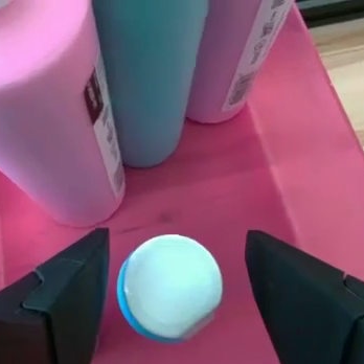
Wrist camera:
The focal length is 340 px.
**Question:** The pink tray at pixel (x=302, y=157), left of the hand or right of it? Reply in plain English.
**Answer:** With the gripper as reference, the pink tray at pixel (x=302, y=157) sits to the right.

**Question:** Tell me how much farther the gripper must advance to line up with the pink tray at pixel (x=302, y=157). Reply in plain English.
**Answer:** The forward offset of the pink tray at pixel (x=302, y=157) from the gripper's fingertips along the gripper's axis is 8.0 centimeters.

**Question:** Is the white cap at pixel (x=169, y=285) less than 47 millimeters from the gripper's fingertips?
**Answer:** yes

